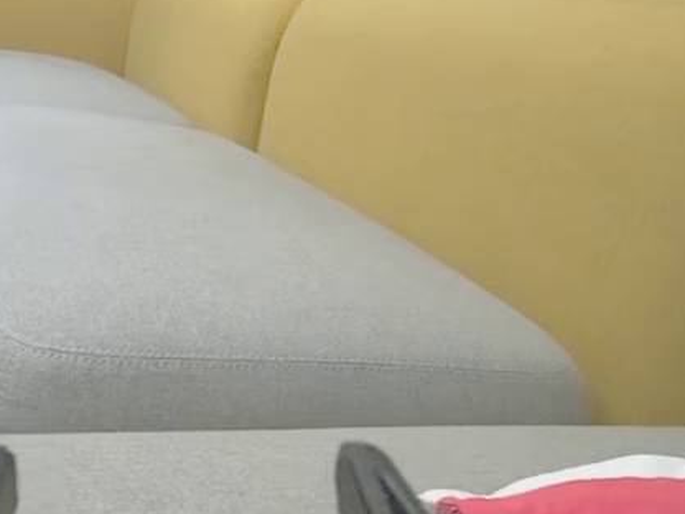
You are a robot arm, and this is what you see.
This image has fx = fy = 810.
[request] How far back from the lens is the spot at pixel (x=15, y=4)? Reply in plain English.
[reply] The spot at pixel (x=15, y=4) sits 103.7 inches from the camera.
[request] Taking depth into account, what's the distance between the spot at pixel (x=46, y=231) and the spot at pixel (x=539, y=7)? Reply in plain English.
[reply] The spot at pixel (x=46, y=231) and the spot at pixel (x=539, y=7) are 24.7 inches apart.
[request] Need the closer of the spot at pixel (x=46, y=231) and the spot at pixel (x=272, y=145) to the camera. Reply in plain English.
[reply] Weighing the spot at pixel (x=46, y=231) against the spot at pixel (x=272, y=145) for camera distance, the nearer is the spot at pixel (x=46, y=231).
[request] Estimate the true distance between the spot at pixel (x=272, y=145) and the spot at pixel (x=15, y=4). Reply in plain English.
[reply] The spot at pixel (x=272, y=145) and the spot at pixel (x=15, y=4) sit about 59.6 inches from each other.
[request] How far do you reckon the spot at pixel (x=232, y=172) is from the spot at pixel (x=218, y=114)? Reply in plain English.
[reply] The direct distance between the spot at pixel (x=232, y=172) and the spot at pixel (x=218, y=114) works out to 26.7 inches.
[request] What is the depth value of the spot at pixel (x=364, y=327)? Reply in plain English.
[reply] From where the picture was taken, the spot at pixel (x=364, y=327) is about 27.0 inches away.
